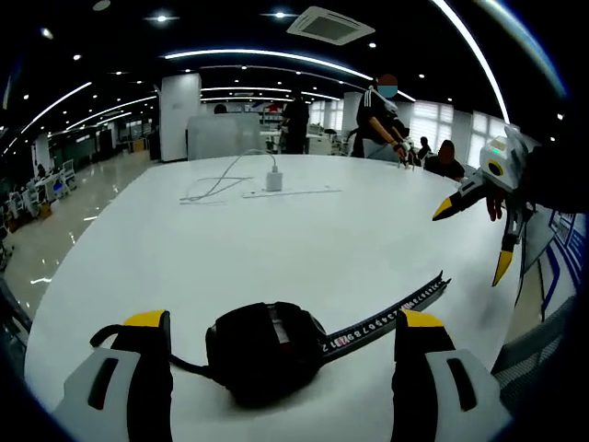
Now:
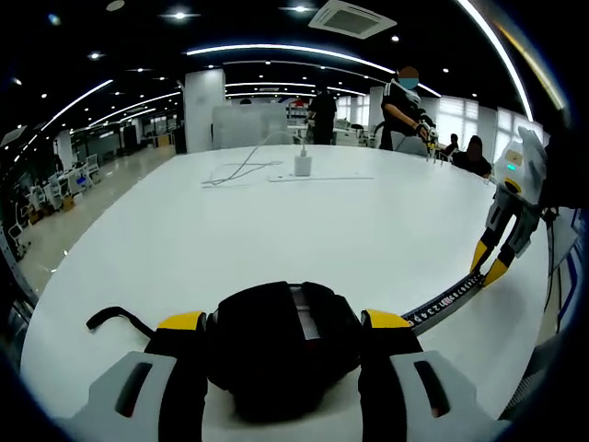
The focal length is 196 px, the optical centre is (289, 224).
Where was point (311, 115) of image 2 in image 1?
[284, 121]
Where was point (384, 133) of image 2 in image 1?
[356, 140]
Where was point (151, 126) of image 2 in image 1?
[126, 130]
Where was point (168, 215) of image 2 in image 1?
[151, 233]
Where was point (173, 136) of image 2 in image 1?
[148, 141]
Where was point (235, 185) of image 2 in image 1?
[211, 201]
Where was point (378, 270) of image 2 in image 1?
[345, 282]
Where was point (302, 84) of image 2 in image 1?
[277, 89]
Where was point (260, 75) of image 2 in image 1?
[236, 80]
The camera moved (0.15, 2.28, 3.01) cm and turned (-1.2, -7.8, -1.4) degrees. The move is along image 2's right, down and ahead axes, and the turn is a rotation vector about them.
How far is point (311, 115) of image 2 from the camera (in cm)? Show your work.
Same point in image 1: (284, 121)
Lens distortion: too large to triangulate
Depth by eye: about 255.8 cm
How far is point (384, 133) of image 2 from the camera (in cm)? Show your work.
Same point in image 1: (356, 140)
Lens distortion: too large to triangulate
Depth by eye: about 128.5 cm
